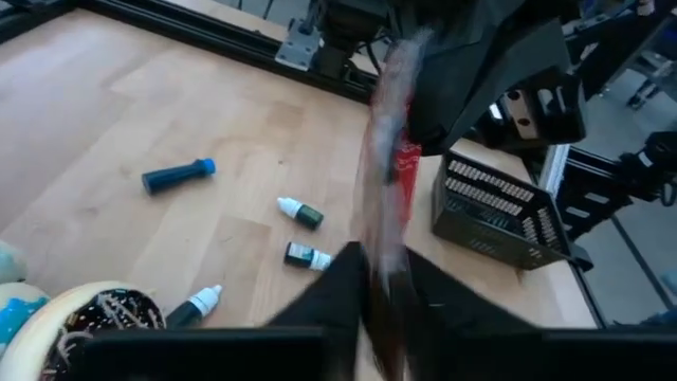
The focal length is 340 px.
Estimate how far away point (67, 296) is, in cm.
17.4
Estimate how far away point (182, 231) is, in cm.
29.7
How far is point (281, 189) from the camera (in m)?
0.365
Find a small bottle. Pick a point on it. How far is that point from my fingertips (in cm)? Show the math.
Where the fingertips would meet: at (373, 254), depth ~ 11.0 cm
Small bottle: at (309, 217), depth ~ 33.5 cm
Forward = object depth - fingertip depth = 33.5 - 11.0 = 22.5 cm
Right of the fingertips ~ -4.1 cm
Down from the fingertips ~ 0.4 cm
Straight-line distance = sqrt(forward**2 + right**2 + down**2) = sqrt(22.5**2 + (-4.1)**2 + 0.4**2) = 22.9 cm
